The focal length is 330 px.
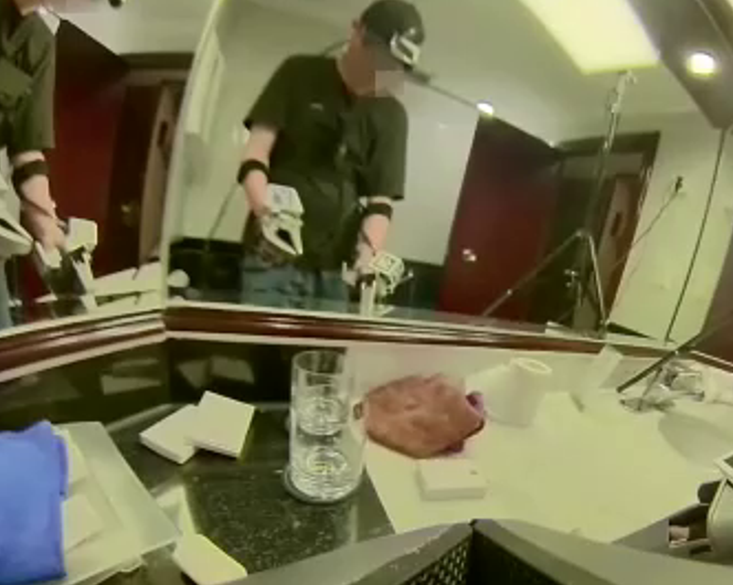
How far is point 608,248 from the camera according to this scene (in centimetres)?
151.8

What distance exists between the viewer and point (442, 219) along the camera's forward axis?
6.561 feet

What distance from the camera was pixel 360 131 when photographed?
100.9 centimetres

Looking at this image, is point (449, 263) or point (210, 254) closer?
point (210, 254)

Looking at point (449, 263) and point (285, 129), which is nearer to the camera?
point (285, 129)

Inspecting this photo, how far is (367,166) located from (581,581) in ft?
3.592

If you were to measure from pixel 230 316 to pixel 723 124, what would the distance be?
1966 mm

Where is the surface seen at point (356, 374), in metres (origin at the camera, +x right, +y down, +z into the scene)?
(-0.017, 0.119, 0.487)

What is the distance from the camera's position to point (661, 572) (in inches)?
1.49

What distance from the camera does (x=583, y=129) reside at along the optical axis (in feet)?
6.081

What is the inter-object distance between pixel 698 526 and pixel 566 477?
0.245 metres

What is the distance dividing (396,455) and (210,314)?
0.942 feet

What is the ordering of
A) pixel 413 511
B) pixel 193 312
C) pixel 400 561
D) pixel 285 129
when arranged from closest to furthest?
pixel 400 561 < pixel 413 511 < pixel 193 312 < pixel 285 129

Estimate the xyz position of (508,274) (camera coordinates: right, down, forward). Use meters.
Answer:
(0.917, -0.139, 2.060)

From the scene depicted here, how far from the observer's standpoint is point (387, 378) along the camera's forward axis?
1.644ft

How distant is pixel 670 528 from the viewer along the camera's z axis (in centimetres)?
13.0

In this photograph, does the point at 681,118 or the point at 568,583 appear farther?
the point at 681,118

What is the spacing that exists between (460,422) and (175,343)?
1.229 ft

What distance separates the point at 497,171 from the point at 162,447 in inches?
84.34

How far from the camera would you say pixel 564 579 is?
48 mm

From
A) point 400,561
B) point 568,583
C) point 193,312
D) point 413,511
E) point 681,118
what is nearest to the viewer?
point 568,583

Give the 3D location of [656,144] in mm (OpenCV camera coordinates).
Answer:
(1441, -879, 1298)

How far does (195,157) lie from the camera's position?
1475 mm
